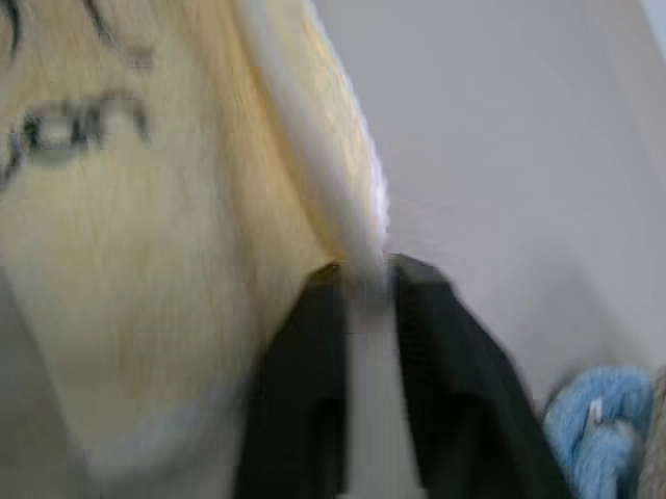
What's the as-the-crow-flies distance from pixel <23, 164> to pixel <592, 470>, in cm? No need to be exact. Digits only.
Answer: 17
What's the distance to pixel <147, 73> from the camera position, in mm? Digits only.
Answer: 90
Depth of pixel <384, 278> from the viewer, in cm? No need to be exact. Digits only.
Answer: 9
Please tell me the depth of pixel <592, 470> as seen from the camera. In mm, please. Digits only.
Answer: 123
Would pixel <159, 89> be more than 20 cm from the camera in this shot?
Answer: No.
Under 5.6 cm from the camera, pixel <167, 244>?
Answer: No.
